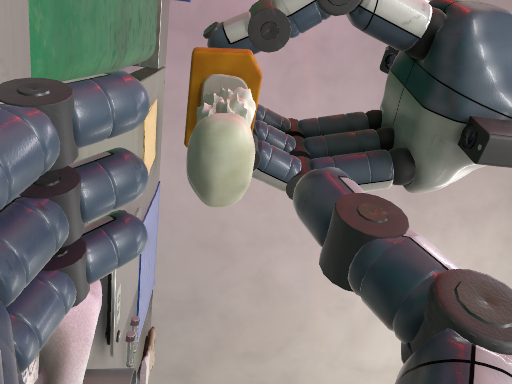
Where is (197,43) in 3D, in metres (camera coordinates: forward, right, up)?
(1.512, -0.199, 0.505)

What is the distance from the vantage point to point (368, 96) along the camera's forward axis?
5.311 feet

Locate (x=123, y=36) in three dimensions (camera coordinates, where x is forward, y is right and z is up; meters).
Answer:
(0.644, -0.192, 0.225)

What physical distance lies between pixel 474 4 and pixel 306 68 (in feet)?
4.644

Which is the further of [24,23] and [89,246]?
[24,23]

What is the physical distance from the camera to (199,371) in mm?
1962

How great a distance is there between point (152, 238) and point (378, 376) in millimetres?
1411

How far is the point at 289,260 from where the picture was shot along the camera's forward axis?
1815mm

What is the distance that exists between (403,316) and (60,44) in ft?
1.270

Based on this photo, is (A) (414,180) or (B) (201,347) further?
(B) (201,347)

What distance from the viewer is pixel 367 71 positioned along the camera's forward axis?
1589 mm

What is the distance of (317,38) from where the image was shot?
153.8cm

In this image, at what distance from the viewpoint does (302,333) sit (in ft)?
6.362

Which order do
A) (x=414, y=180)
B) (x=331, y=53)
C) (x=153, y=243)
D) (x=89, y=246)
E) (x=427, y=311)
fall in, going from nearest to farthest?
(x=427, y=311), (x=89, y=246), (x=414, y=180), (x=153, y=243), (x=331, y=53)

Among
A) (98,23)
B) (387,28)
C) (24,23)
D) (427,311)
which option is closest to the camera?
(427,311)

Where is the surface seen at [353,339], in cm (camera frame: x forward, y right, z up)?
(197.2, 43.2, -65.4)

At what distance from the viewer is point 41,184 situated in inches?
4.20

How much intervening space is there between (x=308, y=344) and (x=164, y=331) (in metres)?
0.629

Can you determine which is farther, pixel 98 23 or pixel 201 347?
pixel 201 347

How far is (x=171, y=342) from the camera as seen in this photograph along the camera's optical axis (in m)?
1.900

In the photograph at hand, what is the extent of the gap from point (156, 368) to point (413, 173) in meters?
1.956

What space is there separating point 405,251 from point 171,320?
6.162ft

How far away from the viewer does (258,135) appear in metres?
0.229
